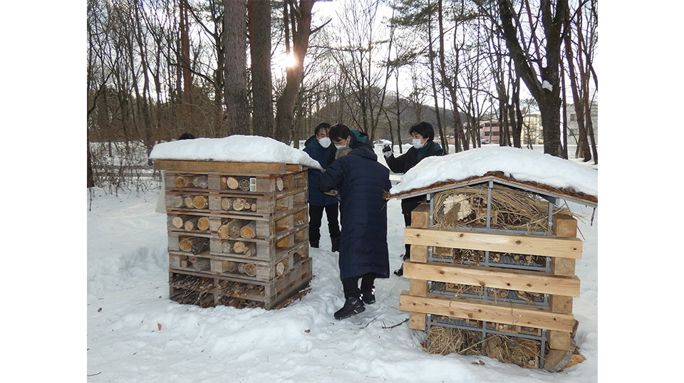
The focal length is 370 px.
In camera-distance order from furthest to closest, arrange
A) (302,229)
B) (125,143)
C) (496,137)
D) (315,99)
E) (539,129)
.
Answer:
1. (496,137)
2. (539,129)
3. (315,99)
4. (125,143)
5. (302,229)

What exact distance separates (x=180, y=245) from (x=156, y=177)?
32.1ft

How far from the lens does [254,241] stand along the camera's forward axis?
411 cm

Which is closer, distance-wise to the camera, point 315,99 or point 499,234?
point 499,234

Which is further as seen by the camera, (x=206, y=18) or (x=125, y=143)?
(x=206, y=18)

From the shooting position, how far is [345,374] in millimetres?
3104

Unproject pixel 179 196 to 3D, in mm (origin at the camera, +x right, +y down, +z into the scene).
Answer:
(-1892, 62, 4324)

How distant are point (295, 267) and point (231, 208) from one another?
112 centimetres

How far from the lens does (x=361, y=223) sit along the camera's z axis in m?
4.13

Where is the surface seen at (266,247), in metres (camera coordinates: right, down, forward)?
(-0.83, 0.61, 4.07)

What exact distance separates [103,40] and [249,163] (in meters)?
17.1

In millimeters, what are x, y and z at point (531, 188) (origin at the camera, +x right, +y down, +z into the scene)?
(1527, -26, 2979)

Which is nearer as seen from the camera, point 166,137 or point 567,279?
point 567,279

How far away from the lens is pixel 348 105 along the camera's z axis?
23.0 meters

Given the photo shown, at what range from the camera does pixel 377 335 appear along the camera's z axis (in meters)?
3.69

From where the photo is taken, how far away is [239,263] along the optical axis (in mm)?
4359

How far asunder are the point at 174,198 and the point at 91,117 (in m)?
10.5

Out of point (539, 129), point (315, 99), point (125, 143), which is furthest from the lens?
point (539, 129)

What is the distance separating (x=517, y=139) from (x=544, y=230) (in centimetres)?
1442

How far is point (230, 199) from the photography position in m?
4.20

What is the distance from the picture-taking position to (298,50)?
8.51m

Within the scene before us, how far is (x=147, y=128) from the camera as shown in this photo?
14297mm

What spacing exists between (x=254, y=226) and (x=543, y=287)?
2.93m
